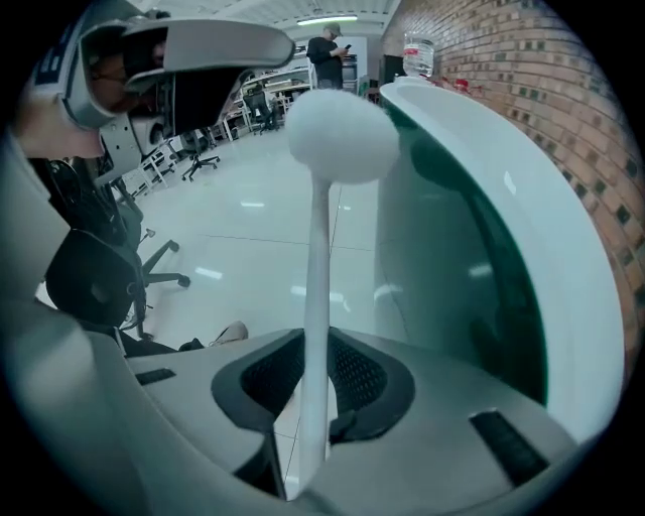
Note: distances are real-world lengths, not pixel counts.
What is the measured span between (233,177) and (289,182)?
76.7cm

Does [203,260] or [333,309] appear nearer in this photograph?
[333,309]

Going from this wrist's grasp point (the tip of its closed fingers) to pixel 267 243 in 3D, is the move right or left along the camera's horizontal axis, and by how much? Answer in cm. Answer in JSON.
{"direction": "left", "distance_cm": 27.9}

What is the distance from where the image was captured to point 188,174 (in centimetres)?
185.1

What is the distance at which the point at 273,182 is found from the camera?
4.085 feet

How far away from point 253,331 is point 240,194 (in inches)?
44.91

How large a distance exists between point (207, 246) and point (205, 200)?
2.369ft

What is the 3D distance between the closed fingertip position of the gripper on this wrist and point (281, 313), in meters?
0.549

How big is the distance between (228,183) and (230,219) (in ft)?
2.218

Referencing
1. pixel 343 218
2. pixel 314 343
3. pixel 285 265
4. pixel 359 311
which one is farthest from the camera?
pixel 343 218

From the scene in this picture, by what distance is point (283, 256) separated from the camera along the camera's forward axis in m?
0.768

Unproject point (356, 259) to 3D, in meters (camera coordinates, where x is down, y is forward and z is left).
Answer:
(0.029, 0.727, -0.184)

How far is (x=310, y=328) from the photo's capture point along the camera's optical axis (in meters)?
0.104

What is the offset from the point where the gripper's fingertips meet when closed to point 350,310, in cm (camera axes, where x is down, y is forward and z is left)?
(18.1, 48.5, -13.6)

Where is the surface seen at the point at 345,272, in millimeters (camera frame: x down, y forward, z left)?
(88, 693, -123)

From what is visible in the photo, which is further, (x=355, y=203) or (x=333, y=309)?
(x=355, y=203)

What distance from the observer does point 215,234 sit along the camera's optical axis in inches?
36.39

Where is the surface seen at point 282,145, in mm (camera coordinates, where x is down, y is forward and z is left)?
(-1620, 1972, 536)

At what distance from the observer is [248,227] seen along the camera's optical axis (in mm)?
927

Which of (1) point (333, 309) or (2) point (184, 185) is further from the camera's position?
(2) point (184, 185)

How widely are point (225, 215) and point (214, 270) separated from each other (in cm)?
50.2

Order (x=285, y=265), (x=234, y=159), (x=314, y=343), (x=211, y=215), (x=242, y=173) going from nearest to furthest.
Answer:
1. (x=314, y=343)
2. (x=285, y=265)
3. (x=211, y=215)
4. (x=242, y=173)
5. (x=234, y=159)

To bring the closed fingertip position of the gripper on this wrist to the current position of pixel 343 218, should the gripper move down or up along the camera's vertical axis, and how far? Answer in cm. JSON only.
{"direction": "up", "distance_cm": 26.9}

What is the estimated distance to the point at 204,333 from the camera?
55.5cm

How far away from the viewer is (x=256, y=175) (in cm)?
138.5

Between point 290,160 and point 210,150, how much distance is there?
2888 millimetres

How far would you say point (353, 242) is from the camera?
79.1cm
